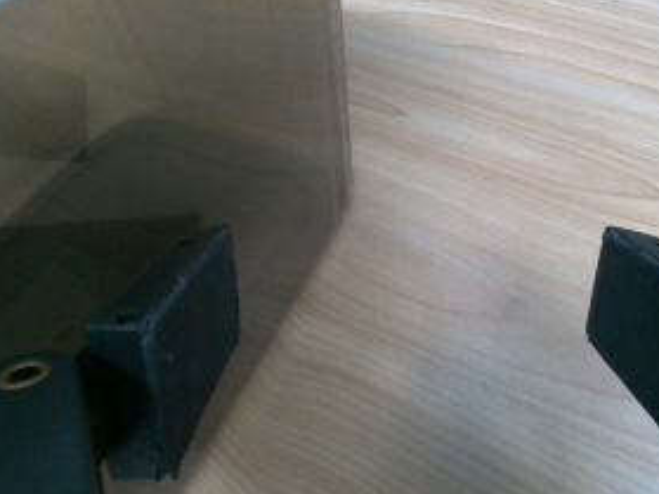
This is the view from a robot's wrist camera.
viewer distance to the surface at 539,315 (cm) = 14.6
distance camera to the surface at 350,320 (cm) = 15.7
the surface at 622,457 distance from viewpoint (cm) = 12.2
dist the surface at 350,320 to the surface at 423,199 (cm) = 5.1
